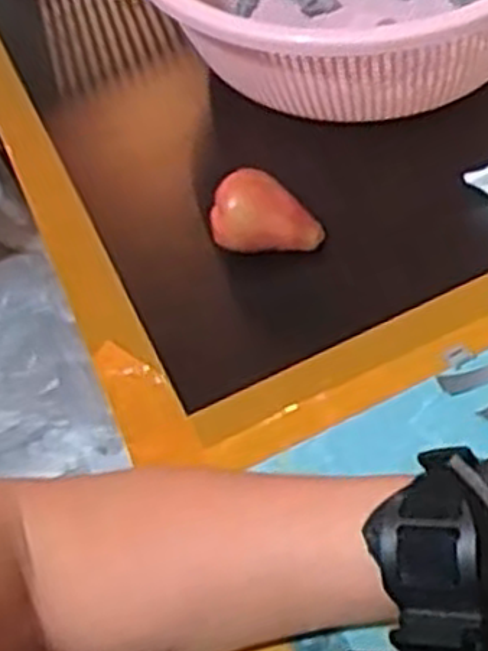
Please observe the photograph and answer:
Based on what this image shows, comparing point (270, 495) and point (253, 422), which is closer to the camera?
point (270, 495)

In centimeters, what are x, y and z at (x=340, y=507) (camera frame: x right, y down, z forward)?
(3.7, 6.9, 37.3)

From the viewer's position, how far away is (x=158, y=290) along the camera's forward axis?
0.572 m

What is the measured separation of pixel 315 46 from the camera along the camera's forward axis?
1.681 ft

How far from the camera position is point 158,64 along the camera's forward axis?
69.3cm

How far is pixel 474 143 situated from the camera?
0.578 m

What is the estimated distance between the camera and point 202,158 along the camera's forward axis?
62.5cm

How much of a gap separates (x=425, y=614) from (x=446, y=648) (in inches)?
0.54

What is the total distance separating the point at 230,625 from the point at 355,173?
302 mm

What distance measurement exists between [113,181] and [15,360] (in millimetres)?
655

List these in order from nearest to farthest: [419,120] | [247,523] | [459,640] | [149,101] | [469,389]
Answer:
[459,640]
[247,523]
[469,389]
[419,120]
[149,101]

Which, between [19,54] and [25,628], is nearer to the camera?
[25,628]

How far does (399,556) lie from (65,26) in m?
0.508

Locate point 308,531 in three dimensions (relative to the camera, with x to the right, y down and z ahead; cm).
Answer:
(2.5, 7.7, 37.3)

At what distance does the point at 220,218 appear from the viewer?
0.536m

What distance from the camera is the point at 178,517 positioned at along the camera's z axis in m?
0.392

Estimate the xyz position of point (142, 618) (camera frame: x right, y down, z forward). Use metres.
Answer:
(-0.038, 0.111, 0.387)

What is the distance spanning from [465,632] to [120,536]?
136 mm

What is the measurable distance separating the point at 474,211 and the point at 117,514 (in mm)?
278

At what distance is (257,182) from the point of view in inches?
21.28

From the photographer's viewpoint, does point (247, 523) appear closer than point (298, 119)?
Yes

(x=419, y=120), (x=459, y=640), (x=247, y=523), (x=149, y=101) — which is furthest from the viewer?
(x=149, y=101)

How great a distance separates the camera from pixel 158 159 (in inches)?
25.04
